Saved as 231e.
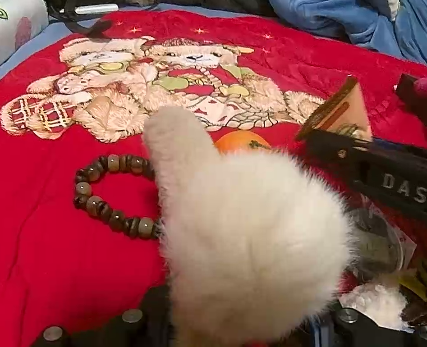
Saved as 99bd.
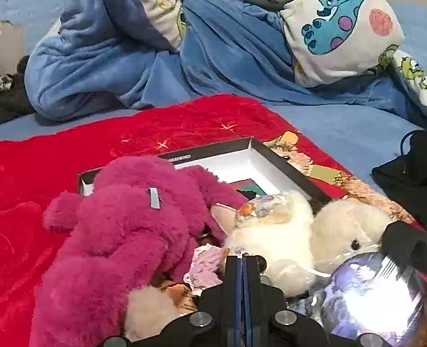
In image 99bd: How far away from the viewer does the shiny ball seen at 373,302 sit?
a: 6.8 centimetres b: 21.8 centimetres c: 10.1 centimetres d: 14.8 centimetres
c
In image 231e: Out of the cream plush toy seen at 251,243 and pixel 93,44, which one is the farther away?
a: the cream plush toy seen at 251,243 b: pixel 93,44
b
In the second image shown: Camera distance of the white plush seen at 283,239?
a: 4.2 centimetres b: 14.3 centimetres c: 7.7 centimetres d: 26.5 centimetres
b
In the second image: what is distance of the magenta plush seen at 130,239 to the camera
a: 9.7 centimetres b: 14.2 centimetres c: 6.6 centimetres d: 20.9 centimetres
b
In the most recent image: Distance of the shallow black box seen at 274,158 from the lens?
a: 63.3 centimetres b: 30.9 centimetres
b
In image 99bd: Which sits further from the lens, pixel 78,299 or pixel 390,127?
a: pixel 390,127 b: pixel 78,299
a
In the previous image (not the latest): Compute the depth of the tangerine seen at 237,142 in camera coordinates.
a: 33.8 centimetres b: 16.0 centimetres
b
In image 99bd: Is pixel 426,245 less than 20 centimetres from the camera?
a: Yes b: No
a
